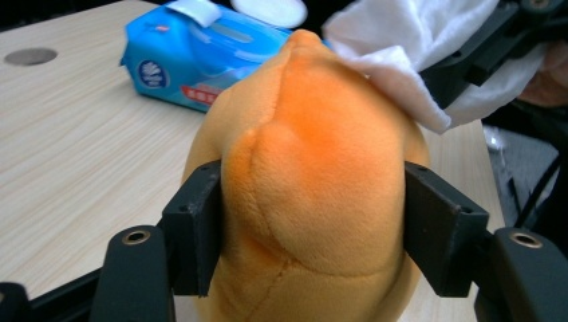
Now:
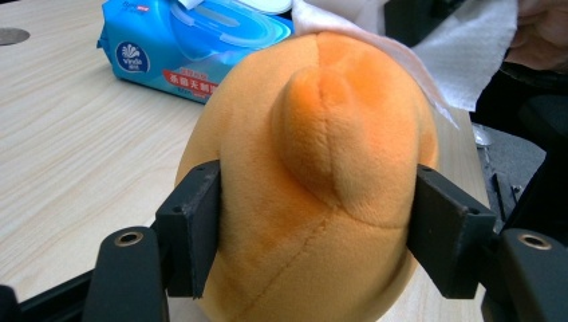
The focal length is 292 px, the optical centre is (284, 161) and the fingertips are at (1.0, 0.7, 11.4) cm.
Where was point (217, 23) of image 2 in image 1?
[232, 40]
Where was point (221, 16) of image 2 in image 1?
[236, 33]
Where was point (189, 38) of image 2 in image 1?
[206, 55]
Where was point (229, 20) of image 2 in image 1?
[244, 36]
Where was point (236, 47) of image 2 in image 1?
[251, 63]
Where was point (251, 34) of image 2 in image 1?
[265, 49]
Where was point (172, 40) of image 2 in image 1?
[189, 58]
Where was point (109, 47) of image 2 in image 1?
[131, 65]
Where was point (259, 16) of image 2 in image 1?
[272, 31]
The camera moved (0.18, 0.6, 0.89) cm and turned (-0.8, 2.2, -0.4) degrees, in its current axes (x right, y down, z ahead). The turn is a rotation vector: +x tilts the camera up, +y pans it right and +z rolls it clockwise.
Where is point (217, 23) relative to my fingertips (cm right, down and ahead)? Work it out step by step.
Match in image 1: (232, 40)
Lens distortion: small
With the camera's turn undone = (232, 40) rotated by (0.8, -2.2, 0.4) degrees = (221, 34)
Disparity in y = 34 - 23 = 11 px
Pixels from centre = 34 - 161 = -127 px
Depth = (focal length * move down - pixels from centre * move ahead) / disparity = (292 * 0.6 - (-127) * 0.89) / 11 = (175.2 - (-113.03)) / 11 = 288.23 / 11 = 26.2 cm
Right of the camera = (x - centre x) * depth / focal length = (217 - 284) * 26.2 / 292 = -6.0 cm
Down from the camera = (y - centre y) * depth / focal length = (23 - 161) * 26.2 / 292 = -12.4 cm
Offset = (right, down, depth) - fingertips = (-6.0, -12.4, 26.2) - (1.0, 0.7, 11.4) = (-7.0, -13.1, 14.8) cm
Between the fingers? no
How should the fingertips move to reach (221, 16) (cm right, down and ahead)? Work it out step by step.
Match in image 1: (236, 33)
Lens distortion: small
With the camera's turn undone = (236, 33) rotated by (0.8, -2.2, 0.4) degrees = (225, 27)
Disparity in y = 27 - 16 = 11 px
Pixels from centre = 27 - 161 = -134 px
Depth = (focal length * move down - pixels from centre * move ahead) / disparity = (292 * 0.6 - (-134) * 0.89) / 11 = (175.2 - (-119.26)) / 11 = 294.46 / 11 = 26.8 cm
Right of the camera = (x - centre x) * depth / focal length = (221 - 284) * 26.8 / 292 = -5.8 cm
Down from the camera = (y - centre y) * depth / focal length = (16 - 161) * 26.8 / 292 = -13.3 cm
Offset = (right, down, depth) - fingertips = (-5.8, -13.3, 26.8) - (1.0, 0.7, 11.4) = (-6.8, -14.0, 15.4) cm
Between the fingers? no
